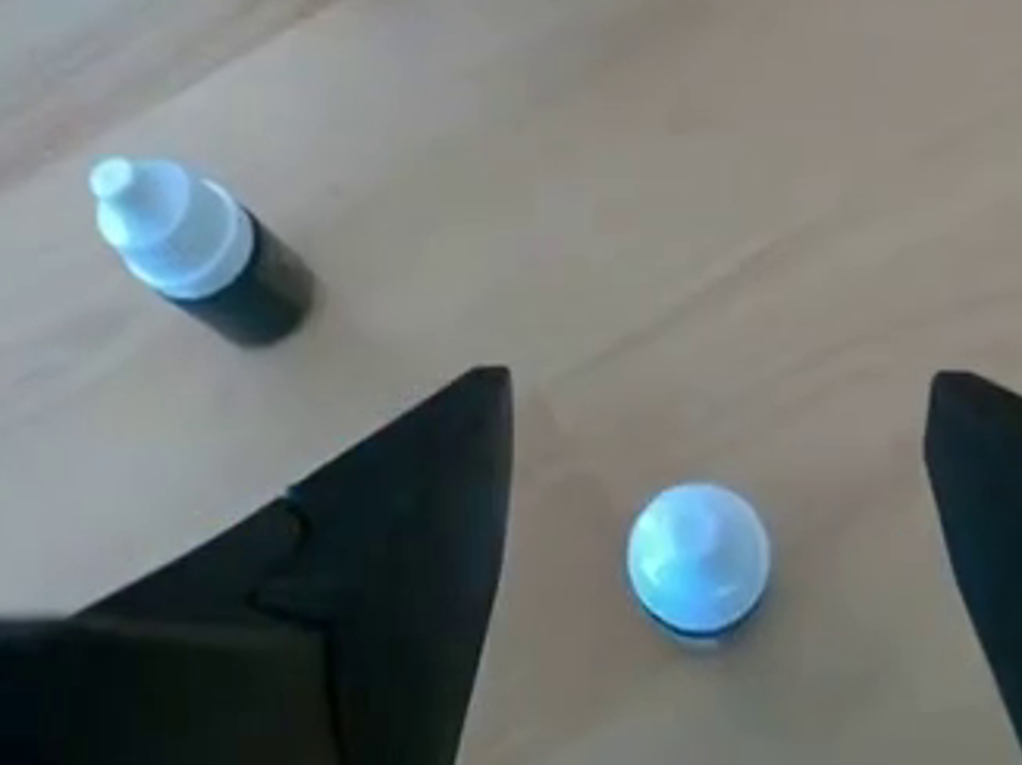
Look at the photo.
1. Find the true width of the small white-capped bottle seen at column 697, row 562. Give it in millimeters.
around 21 mm
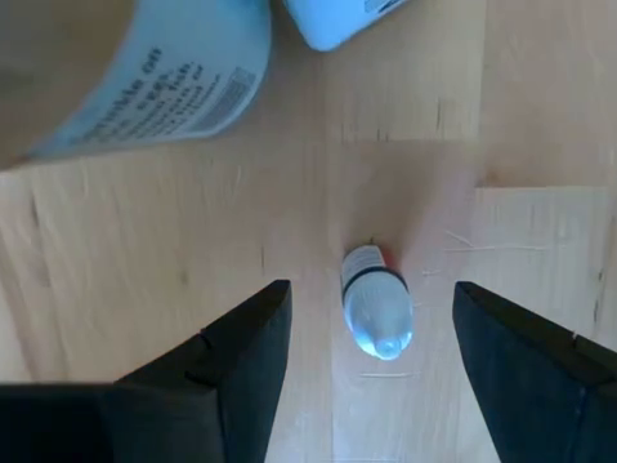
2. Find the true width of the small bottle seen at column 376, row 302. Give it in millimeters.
around 18 mm
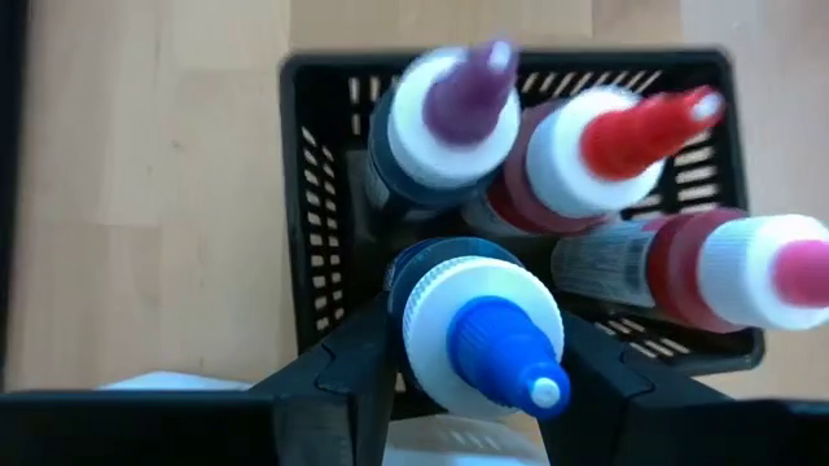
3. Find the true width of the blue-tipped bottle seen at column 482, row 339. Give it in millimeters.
around 27 mm
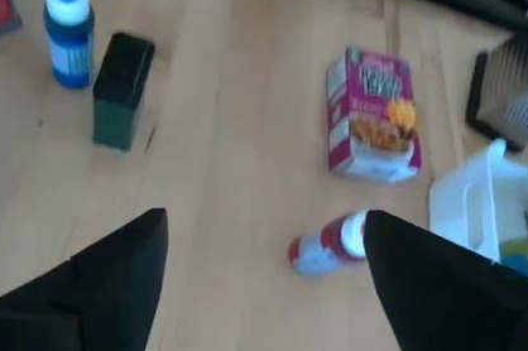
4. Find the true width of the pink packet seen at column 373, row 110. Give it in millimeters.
around 85 mm
